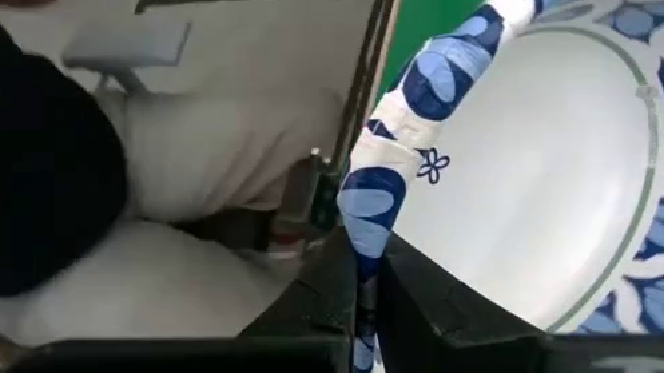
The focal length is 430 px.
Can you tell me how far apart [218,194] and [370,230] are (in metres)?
0.658

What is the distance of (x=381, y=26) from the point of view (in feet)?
1.299

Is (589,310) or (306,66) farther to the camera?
(306,66)

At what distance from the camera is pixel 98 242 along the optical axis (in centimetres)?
63.6

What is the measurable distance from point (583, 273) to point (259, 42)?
1604mm

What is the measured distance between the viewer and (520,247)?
0.532 feet

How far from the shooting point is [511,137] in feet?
0.492

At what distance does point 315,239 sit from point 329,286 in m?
0.267

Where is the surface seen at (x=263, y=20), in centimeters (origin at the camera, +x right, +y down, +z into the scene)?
(-26.0, -63.1, 165.0)

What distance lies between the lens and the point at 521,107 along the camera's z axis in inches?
5.75

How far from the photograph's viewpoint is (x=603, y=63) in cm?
14.1

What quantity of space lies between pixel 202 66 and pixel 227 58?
0.390ft

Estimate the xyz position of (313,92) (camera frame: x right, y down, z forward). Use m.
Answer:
(-0.031, -0.153, 0.713)

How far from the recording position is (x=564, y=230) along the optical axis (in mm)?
162

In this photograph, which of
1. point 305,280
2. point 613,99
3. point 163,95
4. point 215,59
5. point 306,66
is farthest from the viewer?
point 215,59

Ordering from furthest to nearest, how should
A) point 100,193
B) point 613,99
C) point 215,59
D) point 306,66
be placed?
point 215,59 > point 306,66 > point 100,193 > point 613,99

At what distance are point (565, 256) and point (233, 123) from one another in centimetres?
59.2

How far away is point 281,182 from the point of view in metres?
0.714

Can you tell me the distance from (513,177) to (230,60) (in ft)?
5.332

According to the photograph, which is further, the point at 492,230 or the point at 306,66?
the point at 306,66

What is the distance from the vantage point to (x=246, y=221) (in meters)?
0.751

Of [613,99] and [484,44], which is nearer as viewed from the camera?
[484,44]

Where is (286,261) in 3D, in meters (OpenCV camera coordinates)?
(-0.072, 0.118, 0.693)
